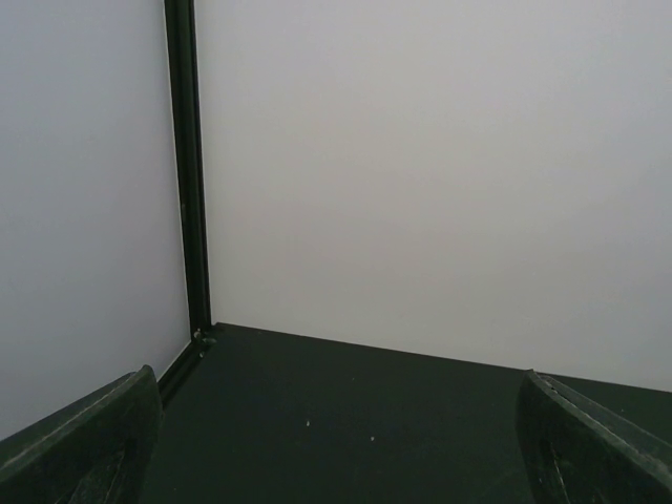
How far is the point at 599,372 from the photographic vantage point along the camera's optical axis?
67.7 centimetres

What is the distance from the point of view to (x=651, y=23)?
489 millimetres

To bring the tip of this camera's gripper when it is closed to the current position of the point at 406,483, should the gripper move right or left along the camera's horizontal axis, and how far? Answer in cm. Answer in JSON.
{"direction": "right", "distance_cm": 7.9}

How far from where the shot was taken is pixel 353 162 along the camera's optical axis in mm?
611

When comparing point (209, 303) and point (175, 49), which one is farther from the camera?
point (209, 303)

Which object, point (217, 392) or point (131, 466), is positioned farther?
point (217, 392)

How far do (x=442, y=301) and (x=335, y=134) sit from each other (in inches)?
12.41

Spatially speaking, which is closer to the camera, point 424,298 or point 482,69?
point 482,69

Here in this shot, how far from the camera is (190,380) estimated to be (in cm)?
59.7

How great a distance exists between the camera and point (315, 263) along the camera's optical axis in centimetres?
68.5

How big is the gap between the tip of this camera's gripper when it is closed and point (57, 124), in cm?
43.9

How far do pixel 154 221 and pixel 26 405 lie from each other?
0.899 ft

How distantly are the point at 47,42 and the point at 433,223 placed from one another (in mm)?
505

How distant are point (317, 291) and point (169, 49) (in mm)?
423

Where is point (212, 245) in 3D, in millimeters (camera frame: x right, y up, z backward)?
(-214, 16, -706)

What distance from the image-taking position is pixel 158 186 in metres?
0.586

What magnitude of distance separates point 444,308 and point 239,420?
14.14 inches

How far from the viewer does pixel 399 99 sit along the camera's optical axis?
56.6 centimetres

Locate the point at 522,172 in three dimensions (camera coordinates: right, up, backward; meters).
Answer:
(0.260, 0.116, -0.578)

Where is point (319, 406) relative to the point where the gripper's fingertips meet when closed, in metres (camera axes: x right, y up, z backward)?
(-0.026, -0.178, -0.474)

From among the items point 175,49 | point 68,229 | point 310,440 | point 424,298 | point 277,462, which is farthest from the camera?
point 424,298

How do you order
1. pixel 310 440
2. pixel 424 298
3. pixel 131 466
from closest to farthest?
1. pixel 131 466
2. pixel 310 440
3. pixel 424 298

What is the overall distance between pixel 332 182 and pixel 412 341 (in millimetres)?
306

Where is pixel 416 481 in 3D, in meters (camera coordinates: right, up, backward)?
(0.090, -0.261, -0.470)

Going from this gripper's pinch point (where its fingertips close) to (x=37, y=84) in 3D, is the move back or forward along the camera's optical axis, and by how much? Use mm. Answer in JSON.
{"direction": "forward", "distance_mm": 275}

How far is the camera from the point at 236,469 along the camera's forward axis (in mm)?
468

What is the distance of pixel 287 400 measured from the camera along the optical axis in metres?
0.576
